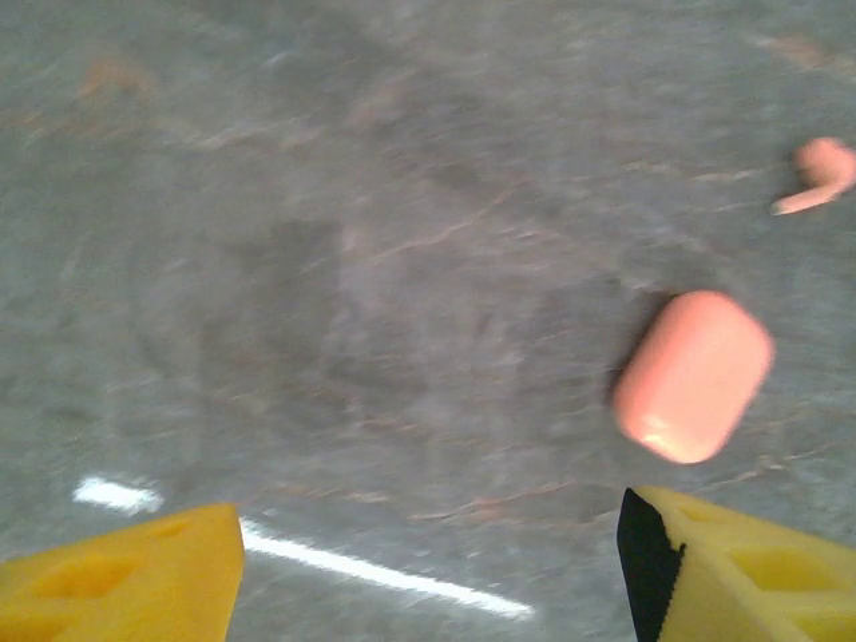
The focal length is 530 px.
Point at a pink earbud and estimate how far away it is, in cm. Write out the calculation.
Pixel: (819, 173)
Edge pixels: (799, 151), (825, 204)
Size in the image = sqrt((825 - 799)^2 + (204 - 151)^2) = 59 px
Real size: about 2.2 cm
Depth = focal length * real size / size in the image = 530 * 2.2 / 59 = 19.8 cm
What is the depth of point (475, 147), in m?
0.175
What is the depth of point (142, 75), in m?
0.150
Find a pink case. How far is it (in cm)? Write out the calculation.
Pixel: (692, 376)
Edge pixels: (648, 448), (738, 304)
Size in the image = sqrt((738 - 648)^2 + (448 - 304)^2) = 170 px
Real size: about 6.1 cm
Depth = focal length * real size / size in the image = 530 * 6.1 / 170 = 19.0 cm
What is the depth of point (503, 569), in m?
0.196
